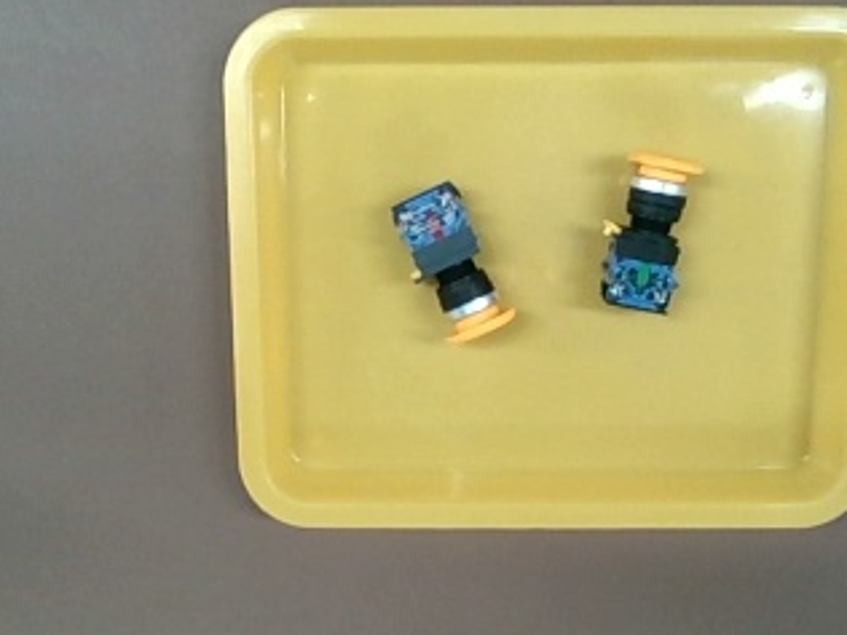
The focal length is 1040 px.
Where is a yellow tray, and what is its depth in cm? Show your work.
Location: (727, 411)
Opposite edges: (562, 9), (562, 526)
Apparent size = 526 - 9 = 517 px
Physical size ≈ 26.2 cm
Distance from the camera = focal length · physical size / apparent size = 1040 · 26.2 / 517 = 52.7 cm
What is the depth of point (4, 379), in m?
0.56
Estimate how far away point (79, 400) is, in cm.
56.6
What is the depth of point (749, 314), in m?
0.55
